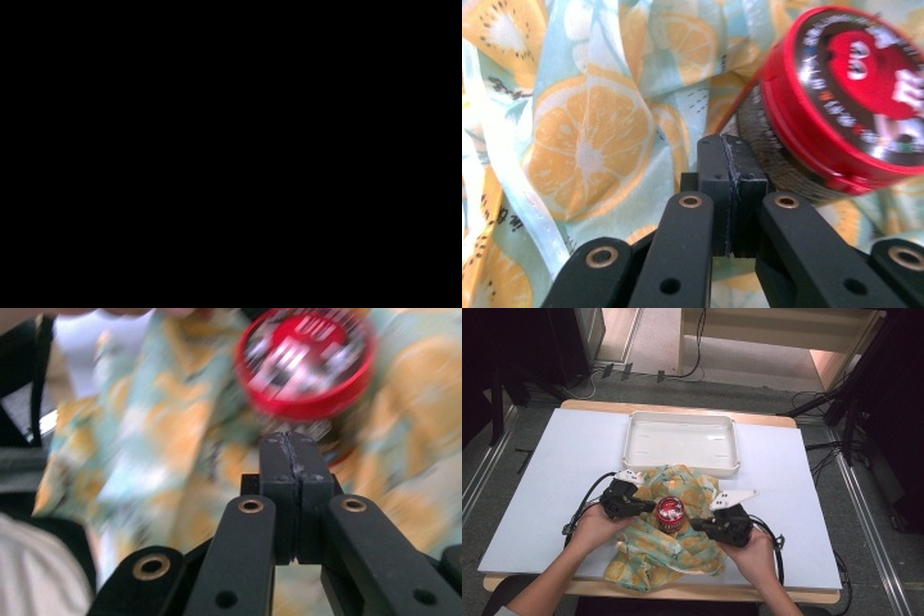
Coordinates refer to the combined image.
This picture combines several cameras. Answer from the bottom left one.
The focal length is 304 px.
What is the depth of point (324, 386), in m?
0.128
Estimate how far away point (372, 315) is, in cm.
18.7
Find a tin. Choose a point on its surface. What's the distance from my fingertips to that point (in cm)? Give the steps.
Where the fingertips would meet: at (290, 466), depth ≈ 11.2 cm
Tin: at (306, 358), depth ≈ 13.5 cm
Forward = object depth - fingertip depth = 13.5 - 11.2 = 2.3 cm
Right of the fingertips ≈ 0.9 cm
Down from the fingertips ≈ -4.6 cm
Total distance = √(forward² + right² + down²) = √(2.3² + 0.9² + (-4.6)²) = 5.2 cm
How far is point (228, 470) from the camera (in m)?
0.201
